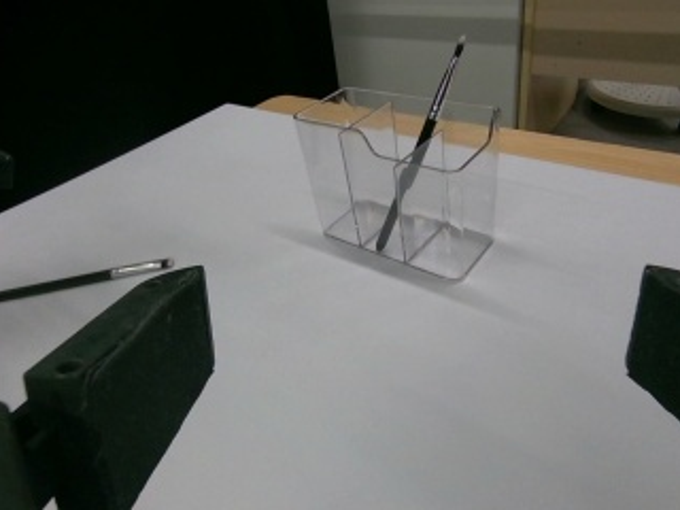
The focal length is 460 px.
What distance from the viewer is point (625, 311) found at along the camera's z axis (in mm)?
262

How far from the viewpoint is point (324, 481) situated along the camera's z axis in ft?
0.718

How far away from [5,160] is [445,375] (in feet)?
1.022

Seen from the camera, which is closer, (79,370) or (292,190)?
(79,370)

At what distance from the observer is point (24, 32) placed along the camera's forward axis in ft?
3.633

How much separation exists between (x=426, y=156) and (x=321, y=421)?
0.179 meters

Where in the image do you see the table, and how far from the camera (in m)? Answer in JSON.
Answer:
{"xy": [406, 372], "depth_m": 0.259}

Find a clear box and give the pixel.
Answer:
[353,181]

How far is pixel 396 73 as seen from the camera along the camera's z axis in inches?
63.64

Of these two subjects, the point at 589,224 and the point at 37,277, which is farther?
the point at 37,277

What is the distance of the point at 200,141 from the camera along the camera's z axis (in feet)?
1.909

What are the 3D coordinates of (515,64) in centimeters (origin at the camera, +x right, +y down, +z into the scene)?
(53.2, -57.7, 135.6)

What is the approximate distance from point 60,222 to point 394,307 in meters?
0.357

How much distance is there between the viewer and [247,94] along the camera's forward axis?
1.608 metres

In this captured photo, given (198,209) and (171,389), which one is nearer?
(171,389)

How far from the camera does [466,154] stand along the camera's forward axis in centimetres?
30.4

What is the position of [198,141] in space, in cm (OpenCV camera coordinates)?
(-17.2, -14.0, 58.3)

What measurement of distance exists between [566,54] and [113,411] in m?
1.512

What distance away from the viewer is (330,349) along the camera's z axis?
0.282 meters
